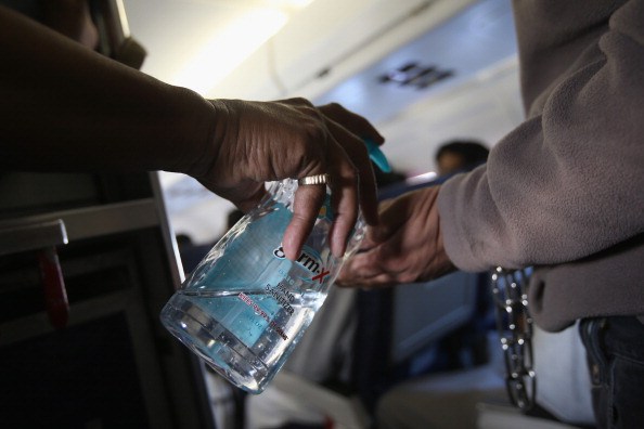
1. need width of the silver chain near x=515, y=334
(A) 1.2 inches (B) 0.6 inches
A
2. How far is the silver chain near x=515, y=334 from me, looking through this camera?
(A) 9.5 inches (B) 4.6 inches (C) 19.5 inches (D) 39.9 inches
C
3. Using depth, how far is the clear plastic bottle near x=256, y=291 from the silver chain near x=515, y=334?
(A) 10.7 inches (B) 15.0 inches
A
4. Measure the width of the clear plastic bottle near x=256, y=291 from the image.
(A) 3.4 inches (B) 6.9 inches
A
